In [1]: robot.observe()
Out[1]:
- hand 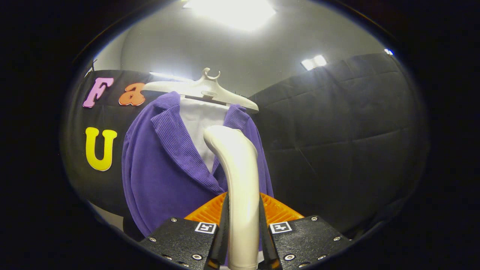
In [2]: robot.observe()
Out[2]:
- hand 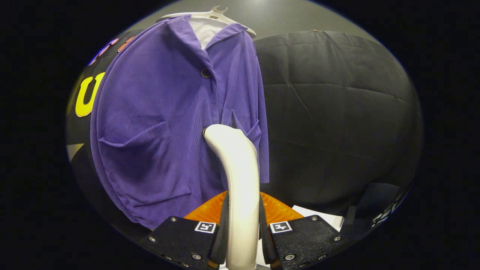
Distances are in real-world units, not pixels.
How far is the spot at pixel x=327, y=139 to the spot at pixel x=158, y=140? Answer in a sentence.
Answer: The actual distance between the spot at pixel x=327, y=139 and the spot at pixel x=158, y=140 is close to 0.65m.
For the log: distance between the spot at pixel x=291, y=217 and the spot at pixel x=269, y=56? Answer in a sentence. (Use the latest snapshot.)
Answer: Going straight from the spot at pixel x=291, y=217 to the spot at pixel x=269, y=56 covers 0.92m.
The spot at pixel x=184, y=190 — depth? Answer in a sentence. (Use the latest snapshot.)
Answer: From where the picture was taken, the spot at pixel x=184, y=190 is about 0.18m away.
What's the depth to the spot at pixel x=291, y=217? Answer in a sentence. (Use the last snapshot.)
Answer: The distance from the camera to the spot at pixel x=291, y=217 is 0.07m.
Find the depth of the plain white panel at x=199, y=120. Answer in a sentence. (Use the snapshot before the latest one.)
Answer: The distance from the camera to the plain white panel at x=199, y=120 is 0.27m.
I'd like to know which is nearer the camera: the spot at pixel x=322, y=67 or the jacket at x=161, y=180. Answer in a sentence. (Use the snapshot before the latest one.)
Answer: Looking at the spot at pixel x=322, y=67 and the jacket at x=161, y=180, what sits nearer the lens is the jacket at x=161, y=180.
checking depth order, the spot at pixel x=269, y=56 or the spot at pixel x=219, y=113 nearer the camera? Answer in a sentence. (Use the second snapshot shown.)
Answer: Depth-wise, of the spot at pixel x=269, y=56 and the spot at pixel x=219, y=113, the nearer is the spot at pixel x=219, y=113.
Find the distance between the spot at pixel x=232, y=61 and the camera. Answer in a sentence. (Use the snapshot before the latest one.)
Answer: Measured from the camera, the spot at pixel x=232, y=61 is 1.83m away.
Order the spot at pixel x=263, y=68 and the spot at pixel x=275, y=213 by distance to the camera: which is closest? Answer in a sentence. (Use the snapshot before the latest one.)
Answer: Between the spot at pixel x=275, y=213 and the spot at pixel x=263, y=68, the nearer to the camera turns out to be the spot at pixel x=275, y=213.
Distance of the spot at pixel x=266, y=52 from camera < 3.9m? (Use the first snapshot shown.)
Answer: yes
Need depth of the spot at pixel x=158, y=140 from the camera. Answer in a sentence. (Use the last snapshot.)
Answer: The scene depth at the spot at pixel x=158, y=140 is 0.15m.
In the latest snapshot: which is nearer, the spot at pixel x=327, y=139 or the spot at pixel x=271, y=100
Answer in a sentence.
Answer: In the comparison between the spot at pixel x=327, y=139 and the spot at pixel x=271, y=100, the closer to the camera is the spot at pixel x=327, y=139.
